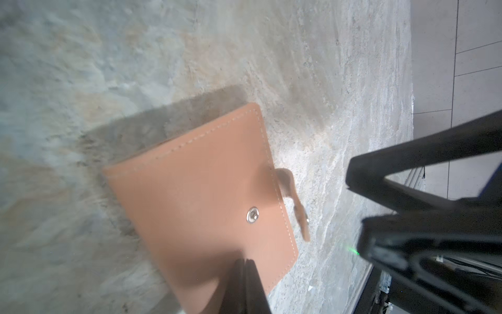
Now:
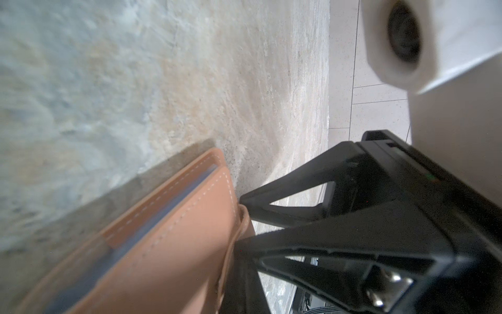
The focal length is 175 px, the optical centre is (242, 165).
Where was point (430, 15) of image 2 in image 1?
out of view
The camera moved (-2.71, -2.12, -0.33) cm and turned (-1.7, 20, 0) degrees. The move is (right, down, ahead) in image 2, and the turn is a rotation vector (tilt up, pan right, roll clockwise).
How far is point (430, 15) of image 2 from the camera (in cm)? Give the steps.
Same point in image 1: out of view, so can't triangulate
Depth ≈ 4.6 cm
